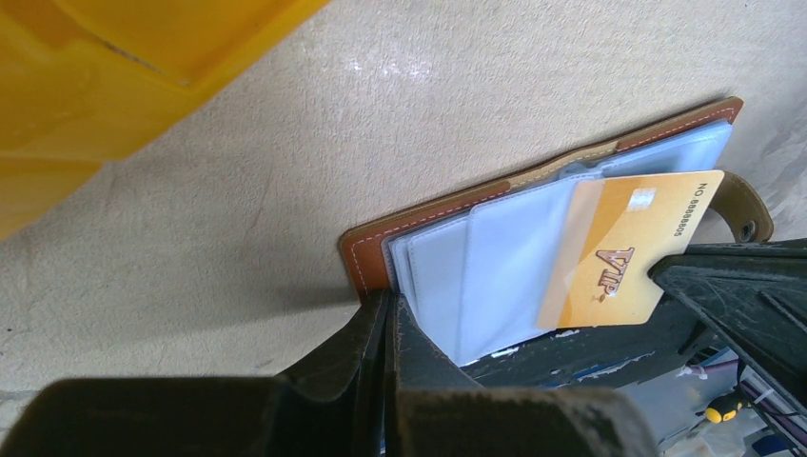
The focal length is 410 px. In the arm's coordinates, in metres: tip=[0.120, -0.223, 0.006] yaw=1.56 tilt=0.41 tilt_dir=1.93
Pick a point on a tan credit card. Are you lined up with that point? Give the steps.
Tan credit card: at (637, 213)
Where the gripper would land: (384, 292)
Error right in the image: about 0.094 m
Error up in the image: about 0.024 m
Image right, in the arm's axes = (cos(yaw), sin(yaw)) = (cos(1.56), sin(1.56)) = (0.011, 1.000)
Image up, in the arm's axes = (-sin(yaw), cos(yaw)) = (-1.000, 0.011)
Move = error right * image right + error up * image up = 0.094 * (0.011, 1.000) + 0.024 * (-1.000, 0.011) = (-0.023, 0.094) m
New position = tip + move = (0.120, -0.223) + (-0.023, 0.094) = (0.097, -0.129) m
Distance to move = sqrt((-0.023)^2 + 0.094^2) = 0.097 m
Lined up (within 0.02 m)? 0.097 >= 0.02, so no
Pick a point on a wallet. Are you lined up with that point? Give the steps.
Wallet: at (469, 273)
Where the gripper would land: (384, 292)
Error right in the image: about 0.030 m
Error up in the image: about 0.006 m
Image right, in the arm's axes = (cos(yaw), sin(yaw)) = (cos(1.56), sin(1.56)) = (0.011, 1.000)
Image up, in the arm's axes = (-sin(yaw), cos(yaw)) = (-1.000, 0.011)
Move = error right * image right + error up * image up = 0.030 * (0.011, 1.000) + 0.006 * (-1.000, 0.011) = (-0.006, 0.030) m
New position = tip + move = (0.120, -0.223) + (-0.006, 0.030) = (0.114, -0.193) m
Distance to move = sqrt((-0.006)^2 + 0.030^2) = 0.031 m
Lined up (within 0.02 m)? 0.031 >= 0.02, so no
